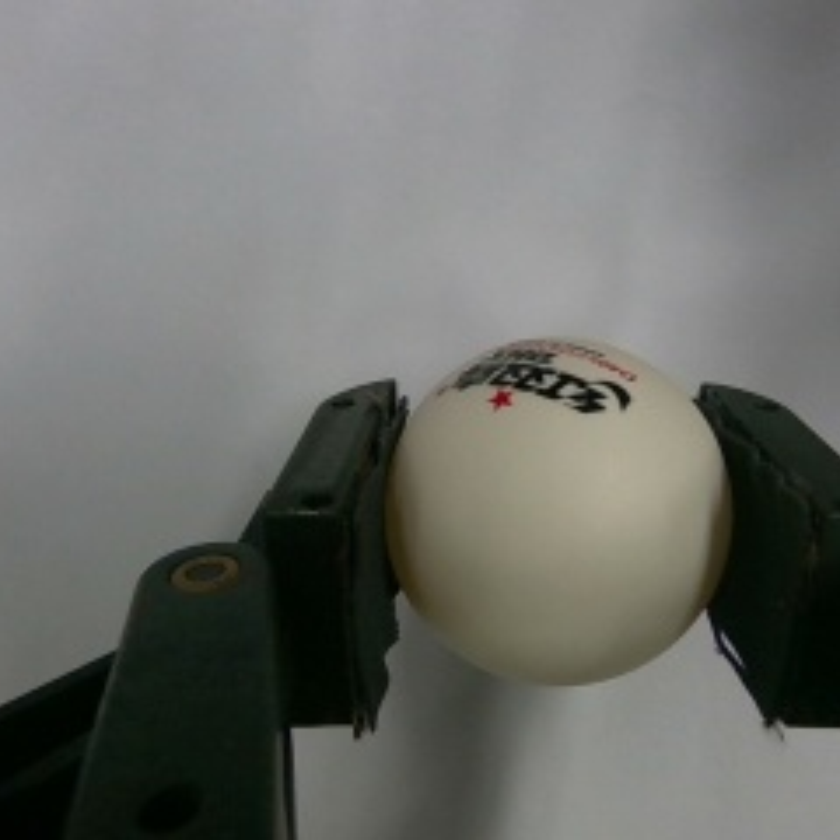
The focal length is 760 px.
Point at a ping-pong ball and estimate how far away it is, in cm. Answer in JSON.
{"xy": [561, 516], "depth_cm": 6.3}
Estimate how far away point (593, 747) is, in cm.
12.9
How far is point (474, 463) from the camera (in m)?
0.07
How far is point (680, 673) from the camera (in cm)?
13.2
